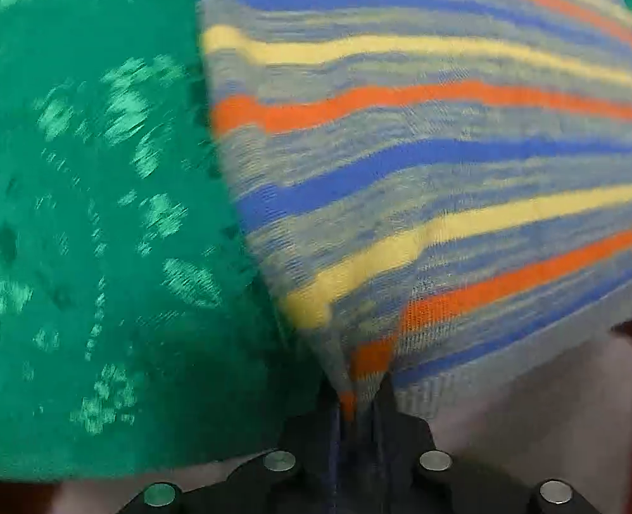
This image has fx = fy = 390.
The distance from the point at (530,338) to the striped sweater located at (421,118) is 9 cm.
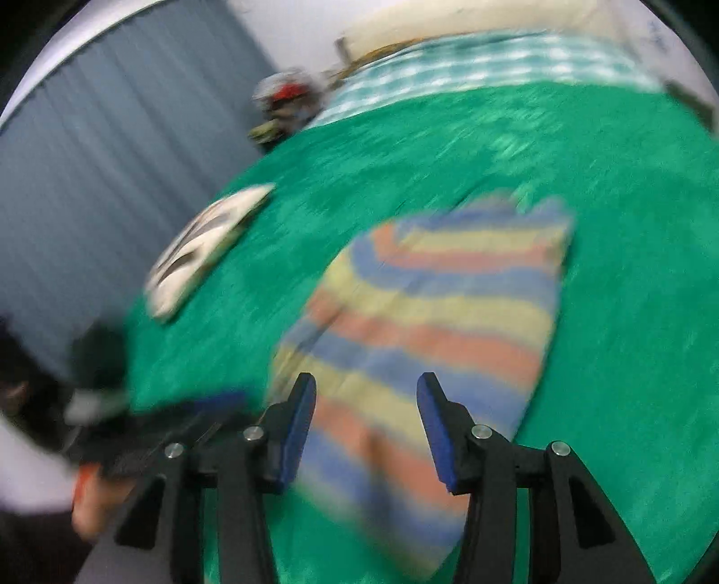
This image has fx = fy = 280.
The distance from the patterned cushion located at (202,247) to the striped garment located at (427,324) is 52 cm.
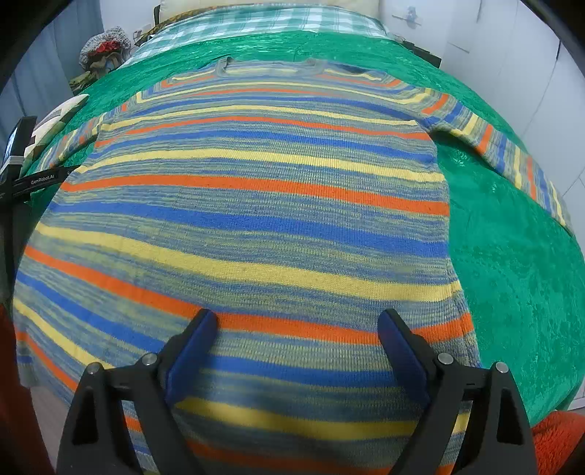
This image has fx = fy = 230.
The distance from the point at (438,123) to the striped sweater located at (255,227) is 21 cm.
